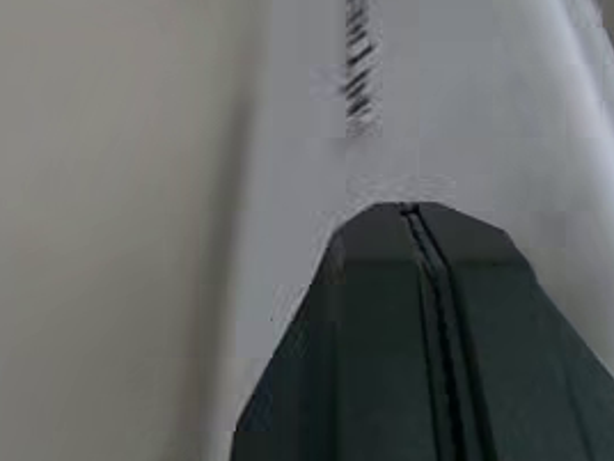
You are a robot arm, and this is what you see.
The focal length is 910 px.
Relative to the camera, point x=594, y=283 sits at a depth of 9 centimeters.
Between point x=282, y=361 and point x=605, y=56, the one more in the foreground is point x=282, y=361.
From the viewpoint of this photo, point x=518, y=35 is 12 centimeters away.
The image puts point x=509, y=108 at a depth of 12 centimeters.
